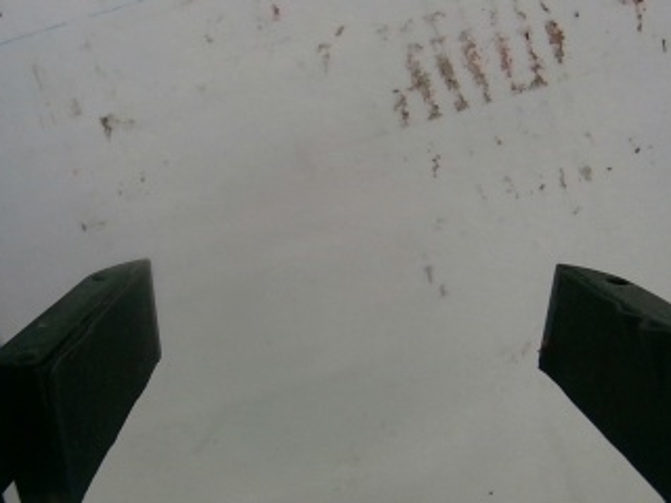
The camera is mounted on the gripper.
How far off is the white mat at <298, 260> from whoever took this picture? 19.0 centimeters
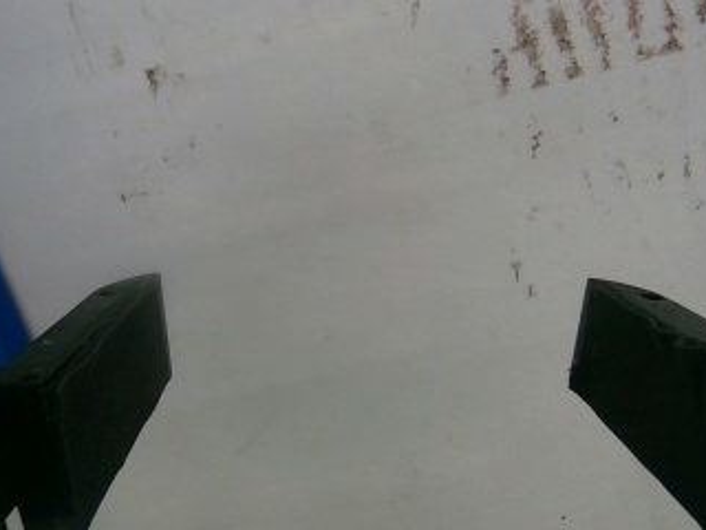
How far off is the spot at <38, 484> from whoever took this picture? 6.0 centimeters
